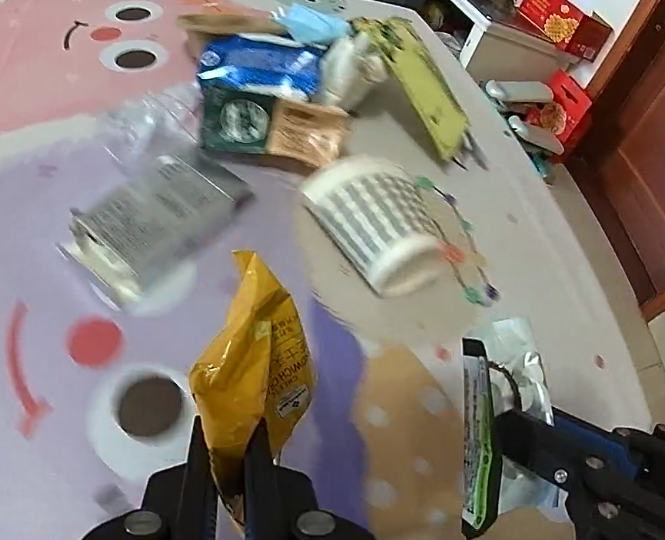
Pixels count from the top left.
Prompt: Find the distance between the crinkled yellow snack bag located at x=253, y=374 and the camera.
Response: Roughly 0.107m.

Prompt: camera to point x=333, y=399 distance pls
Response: Roughly 0.289m.

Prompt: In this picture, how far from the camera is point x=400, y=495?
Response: Roughly 0.268m.

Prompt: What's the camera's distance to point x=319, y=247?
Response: Roughly 0.351m.

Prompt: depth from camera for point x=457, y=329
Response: Roughly 0.352m.

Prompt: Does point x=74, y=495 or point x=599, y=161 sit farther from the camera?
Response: Point x=599, y=161.

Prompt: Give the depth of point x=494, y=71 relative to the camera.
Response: Roughly 1.832m.

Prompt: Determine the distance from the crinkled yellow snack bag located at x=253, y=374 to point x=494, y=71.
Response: Roughly 2.072m.

